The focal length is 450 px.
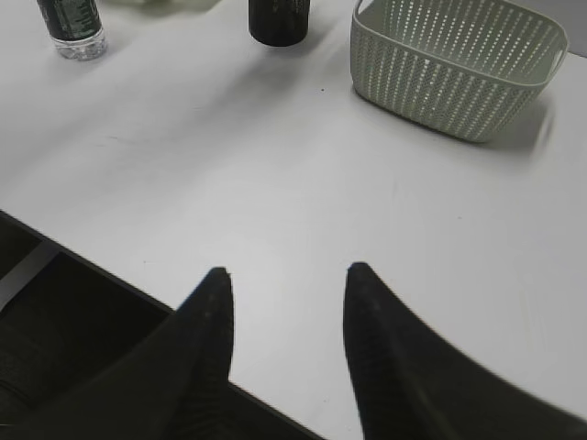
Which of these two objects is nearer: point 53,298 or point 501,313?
point 501,313

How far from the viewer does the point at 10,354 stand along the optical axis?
100.8 centimetres

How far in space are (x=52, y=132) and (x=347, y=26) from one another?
388mm

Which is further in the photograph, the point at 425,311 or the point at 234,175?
the point at 234,175

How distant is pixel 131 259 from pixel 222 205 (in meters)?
0.091

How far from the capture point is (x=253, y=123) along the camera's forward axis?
19.06 inches

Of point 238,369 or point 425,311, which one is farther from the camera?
point 425,311

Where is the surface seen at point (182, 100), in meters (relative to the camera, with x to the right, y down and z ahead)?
(-0.125, -0.114, 0.499)

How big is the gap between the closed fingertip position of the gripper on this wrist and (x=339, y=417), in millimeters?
228

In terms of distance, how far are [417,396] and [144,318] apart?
111.4 centimetres

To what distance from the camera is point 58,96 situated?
0.490 m

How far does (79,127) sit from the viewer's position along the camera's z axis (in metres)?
0.463

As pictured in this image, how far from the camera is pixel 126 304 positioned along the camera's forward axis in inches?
43.26

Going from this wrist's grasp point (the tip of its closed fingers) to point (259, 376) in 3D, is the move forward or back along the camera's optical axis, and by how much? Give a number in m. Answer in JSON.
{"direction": "forward", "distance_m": 0.204}

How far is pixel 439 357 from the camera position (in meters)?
0.076

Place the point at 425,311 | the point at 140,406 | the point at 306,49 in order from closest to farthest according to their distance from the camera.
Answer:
1. the point at 140,406
2. the point at 425,311
3. the point at 306,49

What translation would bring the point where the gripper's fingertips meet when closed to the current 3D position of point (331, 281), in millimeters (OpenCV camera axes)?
(31, 40, 252)

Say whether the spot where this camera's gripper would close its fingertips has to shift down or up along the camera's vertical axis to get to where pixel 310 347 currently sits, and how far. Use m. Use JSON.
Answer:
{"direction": "down", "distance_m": 0.083}

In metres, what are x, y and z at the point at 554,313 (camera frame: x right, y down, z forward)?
(0.210, 0.090, 0.368)

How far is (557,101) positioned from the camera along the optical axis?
0.540 metres

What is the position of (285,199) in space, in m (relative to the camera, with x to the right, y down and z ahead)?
(-0.009, -0.004, 0.424)

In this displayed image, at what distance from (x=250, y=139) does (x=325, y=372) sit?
0.804ft

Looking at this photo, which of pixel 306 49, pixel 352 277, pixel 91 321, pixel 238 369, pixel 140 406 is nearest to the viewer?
pixel 140 406

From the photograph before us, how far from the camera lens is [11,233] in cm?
118.4

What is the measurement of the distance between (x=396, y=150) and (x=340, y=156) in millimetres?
61

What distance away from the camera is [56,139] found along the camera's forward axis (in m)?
0.452

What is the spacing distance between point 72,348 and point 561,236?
1008mm
